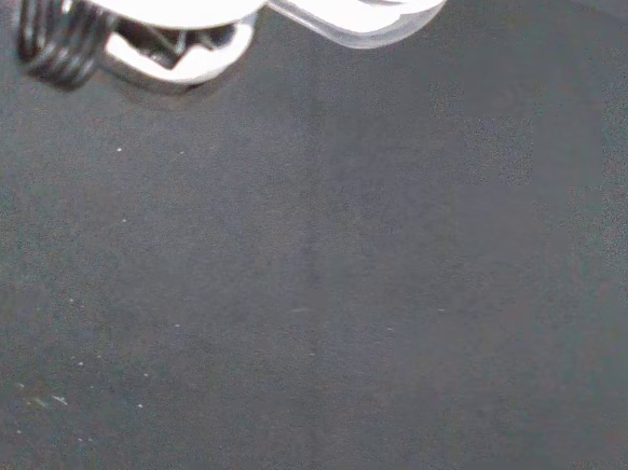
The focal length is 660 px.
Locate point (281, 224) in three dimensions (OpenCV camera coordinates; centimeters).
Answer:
(-1.5, -0.5, 30.8)

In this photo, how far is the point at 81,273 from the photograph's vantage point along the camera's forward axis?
262 millimetres

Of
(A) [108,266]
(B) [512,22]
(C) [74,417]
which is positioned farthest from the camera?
(B) [512,22]

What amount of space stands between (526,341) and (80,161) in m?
0.226

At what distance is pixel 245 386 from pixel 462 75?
0.251 m

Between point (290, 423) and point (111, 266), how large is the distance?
0.095 meters

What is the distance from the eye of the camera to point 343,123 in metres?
0.355

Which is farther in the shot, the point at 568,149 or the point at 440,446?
the point at 568,149

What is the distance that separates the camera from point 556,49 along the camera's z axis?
470mm

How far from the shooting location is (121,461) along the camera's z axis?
0.234 meters

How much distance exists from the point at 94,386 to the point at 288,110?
172 millimetres

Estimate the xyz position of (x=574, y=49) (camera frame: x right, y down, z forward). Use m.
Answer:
(0.189, -0.135, 0.478)

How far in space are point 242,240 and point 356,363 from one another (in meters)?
0.074

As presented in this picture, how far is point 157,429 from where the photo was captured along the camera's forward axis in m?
0.244

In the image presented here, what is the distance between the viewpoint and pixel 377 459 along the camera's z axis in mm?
269

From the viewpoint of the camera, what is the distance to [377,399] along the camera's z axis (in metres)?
0.282

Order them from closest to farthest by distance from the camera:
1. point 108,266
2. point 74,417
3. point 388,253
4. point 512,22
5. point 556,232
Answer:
point 74,417, point 108,266, point 388,253, point 556,232, point 512,22

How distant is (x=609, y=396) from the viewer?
0.330m

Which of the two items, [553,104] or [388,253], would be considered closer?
[388,253]

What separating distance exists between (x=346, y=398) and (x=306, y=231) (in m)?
0.081

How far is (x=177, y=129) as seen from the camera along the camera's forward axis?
0.313 meters

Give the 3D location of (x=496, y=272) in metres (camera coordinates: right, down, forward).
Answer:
(0.096, 0.020, 0.344)

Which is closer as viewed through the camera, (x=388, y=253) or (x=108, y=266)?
(x=108, y=266)
